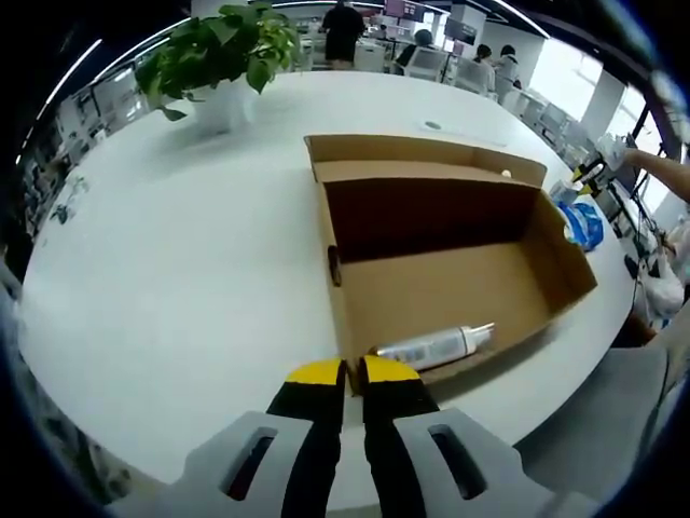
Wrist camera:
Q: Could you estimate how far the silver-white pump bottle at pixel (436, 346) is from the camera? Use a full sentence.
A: In this image, the depth of the silver-white pump bottle at pixel (436, 346) is roughly 0.169 metres.
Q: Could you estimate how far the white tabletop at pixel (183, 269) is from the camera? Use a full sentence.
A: In this image, the depth of the white tabletop at pixel (183, 269) is roughly 0.216 metres.
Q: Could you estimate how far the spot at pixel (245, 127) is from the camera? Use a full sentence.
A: In this image, the depth of the spot at pixel (245, 127) is roughly 0.398 metres.
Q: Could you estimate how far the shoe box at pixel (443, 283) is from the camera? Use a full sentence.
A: In this image, the depth of the shoe box at pixel (443, 283) is roughly 0.232 metres.
